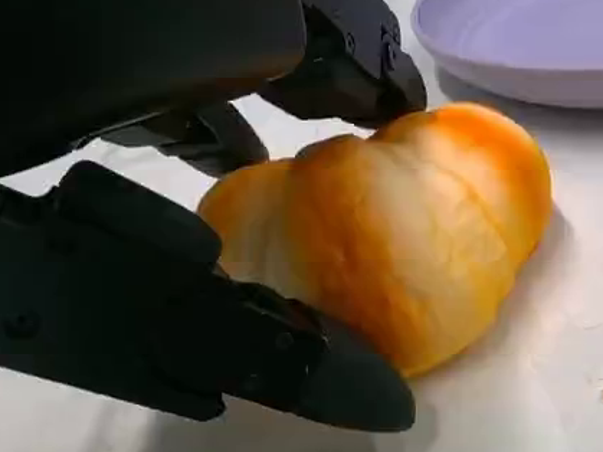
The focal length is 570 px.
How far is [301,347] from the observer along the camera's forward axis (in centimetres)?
9.8

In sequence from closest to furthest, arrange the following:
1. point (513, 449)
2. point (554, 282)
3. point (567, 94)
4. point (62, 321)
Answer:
point (62, 321)
point (513, 449)
point (554, 282)
point (567, 94)

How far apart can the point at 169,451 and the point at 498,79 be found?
15.7cm

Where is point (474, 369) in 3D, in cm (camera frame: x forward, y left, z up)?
(13.3, -4.1, -3.4)

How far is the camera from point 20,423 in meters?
0.169

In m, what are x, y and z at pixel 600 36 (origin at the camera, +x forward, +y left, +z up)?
(0.234, -0.127, 0.081)

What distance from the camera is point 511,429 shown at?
0.386ft

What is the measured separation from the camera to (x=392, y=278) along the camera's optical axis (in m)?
0.116

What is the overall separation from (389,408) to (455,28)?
211 mm

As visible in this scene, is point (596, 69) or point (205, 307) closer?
point (205, 307)

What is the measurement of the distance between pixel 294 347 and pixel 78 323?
0.115 ft

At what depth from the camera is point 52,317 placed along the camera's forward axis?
8.3 centimetres

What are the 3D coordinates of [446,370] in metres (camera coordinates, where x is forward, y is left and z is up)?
(0.135, -0.035, -0.035)

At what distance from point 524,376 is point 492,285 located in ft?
0.077

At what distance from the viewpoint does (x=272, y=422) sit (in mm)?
139

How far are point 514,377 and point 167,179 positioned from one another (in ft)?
0.627

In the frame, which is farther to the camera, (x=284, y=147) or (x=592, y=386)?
(x=284, y=147)

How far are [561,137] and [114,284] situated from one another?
16.4cm

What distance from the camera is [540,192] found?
0.137 m

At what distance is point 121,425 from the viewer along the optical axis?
155mm

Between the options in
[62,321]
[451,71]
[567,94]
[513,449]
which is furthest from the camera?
[451,71]

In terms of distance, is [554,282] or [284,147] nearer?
[554,282]

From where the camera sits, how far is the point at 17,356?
0.082m
